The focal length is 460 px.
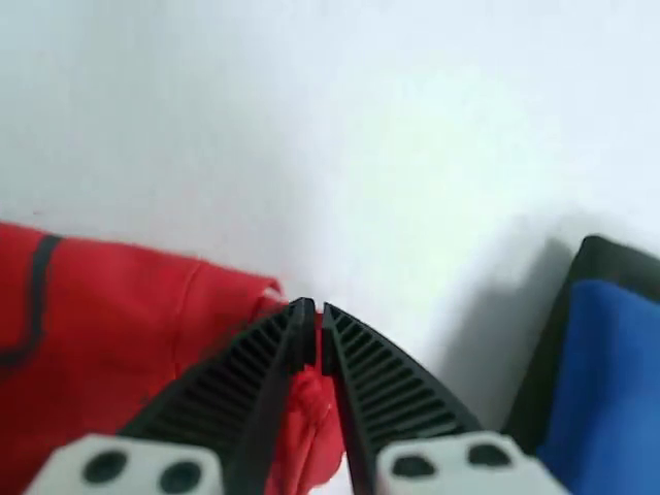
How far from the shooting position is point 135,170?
13.9cm

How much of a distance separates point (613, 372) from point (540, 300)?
44 millimetres

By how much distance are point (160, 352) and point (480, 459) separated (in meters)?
0.09

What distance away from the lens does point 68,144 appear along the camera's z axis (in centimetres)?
13.6

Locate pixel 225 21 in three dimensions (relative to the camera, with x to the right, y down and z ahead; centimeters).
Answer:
(-3.4, -6.8, 14.1)

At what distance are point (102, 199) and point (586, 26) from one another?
167 millimetres

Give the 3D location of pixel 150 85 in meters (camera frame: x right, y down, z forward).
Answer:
(-0.056, -0.048, 0.139)

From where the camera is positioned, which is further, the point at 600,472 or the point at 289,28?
the point at 289,28

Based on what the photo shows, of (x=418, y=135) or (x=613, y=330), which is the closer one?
(x=613, y=330)

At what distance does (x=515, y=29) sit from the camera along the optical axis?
0.15 metres

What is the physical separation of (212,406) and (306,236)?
2.71 inches

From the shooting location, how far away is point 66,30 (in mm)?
134

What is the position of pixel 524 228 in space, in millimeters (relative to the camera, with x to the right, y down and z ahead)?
(63, -7, 159)

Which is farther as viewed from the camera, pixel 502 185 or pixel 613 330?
pixel 502 185

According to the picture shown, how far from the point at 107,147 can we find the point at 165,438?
3.65 inches

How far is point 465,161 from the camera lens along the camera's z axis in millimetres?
155

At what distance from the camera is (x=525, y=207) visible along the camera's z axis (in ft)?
0.52

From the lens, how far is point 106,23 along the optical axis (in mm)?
136

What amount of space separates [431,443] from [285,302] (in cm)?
7.3

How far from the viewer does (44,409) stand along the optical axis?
13.0cm

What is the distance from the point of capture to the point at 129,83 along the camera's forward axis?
13.8 centimetres
